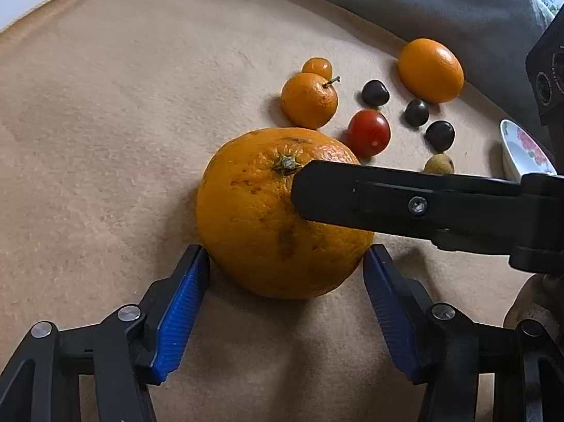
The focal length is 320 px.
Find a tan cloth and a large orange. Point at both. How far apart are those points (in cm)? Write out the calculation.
Tan cloth: pixel (35, 192), depth ≈ 10.6 cm
Large orange: pixel (251, 229), depth ≈ 10.4 cm
Offset across the image ≈ 9.8 cm
Depth offset = 10.6 - 10.4 = 0.2 cm
Straight-line distance = √(offset across the image² + depth offset²) = √(9.8² + 0.2²) = 9.8 cm
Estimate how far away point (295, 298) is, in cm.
11.5
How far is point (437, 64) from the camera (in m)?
0.286
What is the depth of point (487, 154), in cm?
32.2
